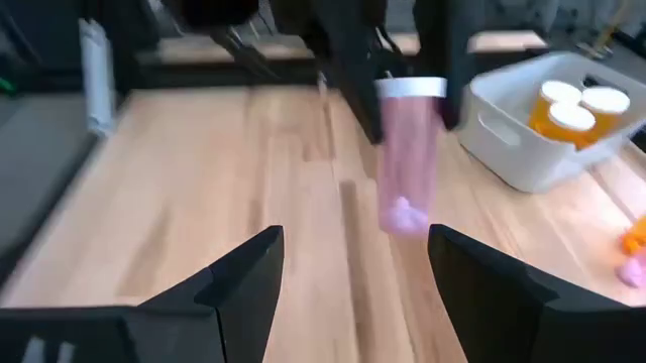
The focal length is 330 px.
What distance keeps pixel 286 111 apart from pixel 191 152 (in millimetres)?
148

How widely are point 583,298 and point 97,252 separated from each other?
1.262 ft

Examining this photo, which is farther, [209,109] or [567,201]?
[209,109]

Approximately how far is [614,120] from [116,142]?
2.064 feet

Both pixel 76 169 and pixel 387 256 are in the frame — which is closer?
pixel 387 256

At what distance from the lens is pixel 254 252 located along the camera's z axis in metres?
0.083

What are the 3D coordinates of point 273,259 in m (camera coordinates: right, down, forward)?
(-0.015, 0.021, 0.089)

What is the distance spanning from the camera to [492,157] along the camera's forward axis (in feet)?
1.278

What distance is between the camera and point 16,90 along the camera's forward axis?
0.517 metres

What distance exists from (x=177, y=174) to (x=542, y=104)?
458 mm

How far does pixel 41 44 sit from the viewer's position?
0.522m

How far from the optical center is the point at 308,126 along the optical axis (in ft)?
1.519

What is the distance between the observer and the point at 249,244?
88 mm

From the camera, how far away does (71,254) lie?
32.0 centimetres

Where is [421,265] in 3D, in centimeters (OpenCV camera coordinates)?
(8.9, 8.0, 31.4)

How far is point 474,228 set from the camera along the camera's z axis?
344 millimetres

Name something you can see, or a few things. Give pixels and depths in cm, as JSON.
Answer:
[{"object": "pink medicine bottle", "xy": [410, 160], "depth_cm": 13.6}]

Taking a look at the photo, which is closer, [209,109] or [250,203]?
[250,203]
